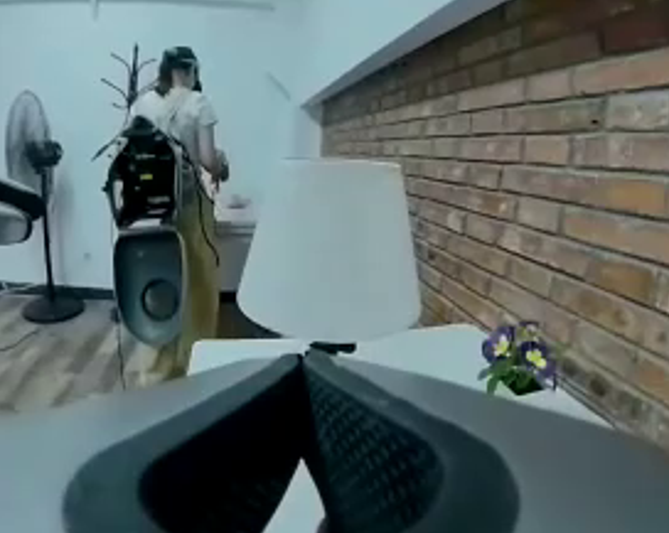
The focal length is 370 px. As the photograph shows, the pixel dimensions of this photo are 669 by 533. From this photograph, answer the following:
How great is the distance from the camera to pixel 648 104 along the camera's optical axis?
39.5 centimetres

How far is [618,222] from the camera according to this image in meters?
0.48

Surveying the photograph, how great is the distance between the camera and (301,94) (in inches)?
81.25

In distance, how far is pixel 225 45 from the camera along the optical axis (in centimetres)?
201.8

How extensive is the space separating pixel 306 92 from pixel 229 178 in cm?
75.6

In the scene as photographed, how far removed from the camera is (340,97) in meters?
1.81

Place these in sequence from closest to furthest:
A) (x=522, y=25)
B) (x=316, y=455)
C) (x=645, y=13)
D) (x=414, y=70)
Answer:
(x=316, y=455) < (x=645, y=13) < (x=522, y=25) < (x=414, y=70)

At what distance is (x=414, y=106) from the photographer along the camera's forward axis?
1.05 m

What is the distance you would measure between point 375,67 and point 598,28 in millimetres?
836

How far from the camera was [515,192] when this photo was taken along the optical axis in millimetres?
688

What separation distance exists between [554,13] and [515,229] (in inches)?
16.22

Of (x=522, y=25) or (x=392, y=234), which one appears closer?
(x=392, y=234)

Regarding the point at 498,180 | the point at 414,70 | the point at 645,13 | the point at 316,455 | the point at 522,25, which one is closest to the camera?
the point at 316,455

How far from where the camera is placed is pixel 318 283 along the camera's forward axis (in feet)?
1.20

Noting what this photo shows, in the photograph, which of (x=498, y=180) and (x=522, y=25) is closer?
(x=522, y=25)

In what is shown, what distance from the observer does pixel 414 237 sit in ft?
3.66

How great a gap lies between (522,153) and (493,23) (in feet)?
1.00

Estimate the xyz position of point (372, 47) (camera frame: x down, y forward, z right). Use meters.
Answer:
(-0.634, 0.960, 0.121)

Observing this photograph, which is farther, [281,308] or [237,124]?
[237,124]

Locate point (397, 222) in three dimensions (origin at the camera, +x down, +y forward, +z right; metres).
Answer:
(-0.044, 0.378, 0.064)

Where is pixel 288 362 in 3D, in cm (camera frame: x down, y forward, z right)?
(2.9, 11.4, -1.3)

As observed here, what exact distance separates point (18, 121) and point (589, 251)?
9.339 feet

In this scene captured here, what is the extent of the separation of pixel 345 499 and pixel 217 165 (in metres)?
1.48
